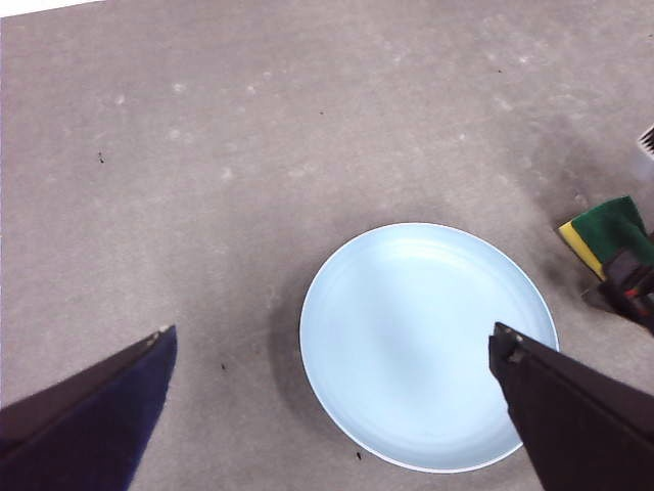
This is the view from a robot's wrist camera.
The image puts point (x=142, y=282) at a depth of 0.412 metres.
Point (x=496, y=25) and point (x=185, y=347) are 0.565 metres apart.
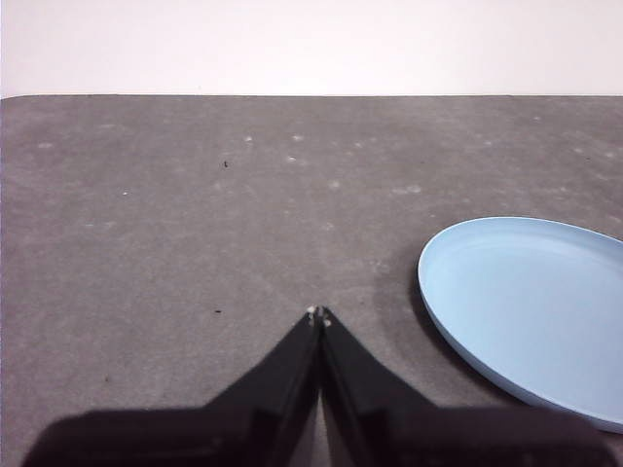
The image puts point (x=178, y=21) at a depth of 0.678 metres.
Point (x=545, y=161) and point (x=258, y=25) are 0.470 metres apart.
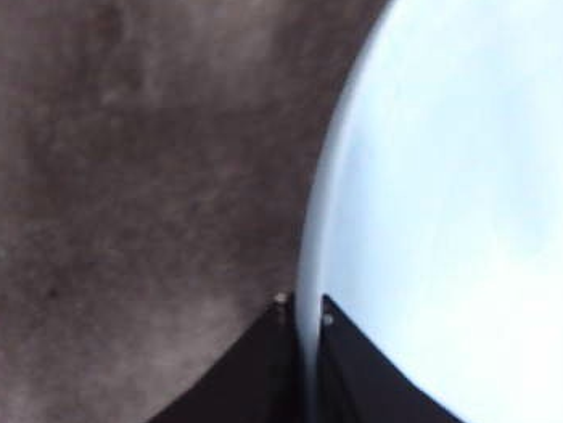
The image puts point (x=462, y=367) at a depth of 0.159 metres.
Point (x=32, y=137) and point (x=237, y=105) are 0.042 metres apart.
